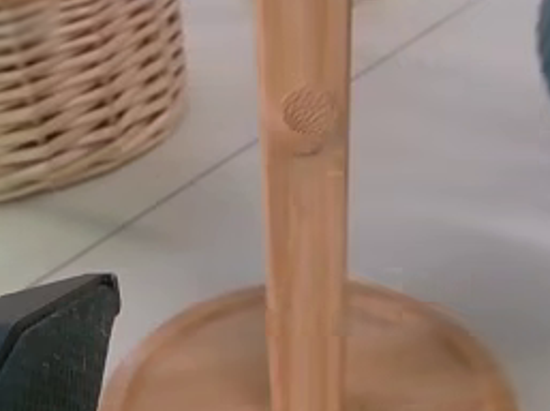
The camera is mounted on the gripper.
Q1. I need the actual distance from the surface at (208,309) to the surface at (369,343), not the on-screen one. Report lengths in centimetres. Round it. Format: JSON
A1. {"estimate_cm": 6}

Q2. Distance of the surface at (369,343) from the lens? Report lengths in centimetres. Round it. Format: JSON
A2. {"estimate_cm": 28}

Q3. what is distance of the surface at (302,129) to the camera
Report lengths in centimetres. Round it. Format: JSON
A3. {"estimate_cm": 19}

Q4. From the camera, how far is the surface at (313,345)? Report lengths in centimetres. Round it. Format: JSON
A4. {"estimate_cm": 23}

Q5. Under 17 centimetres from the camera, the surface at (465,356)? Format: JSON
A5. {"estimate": false}

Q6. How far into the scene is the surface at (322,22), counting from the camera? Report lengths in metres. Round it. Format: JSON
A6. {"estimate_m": 0.18}

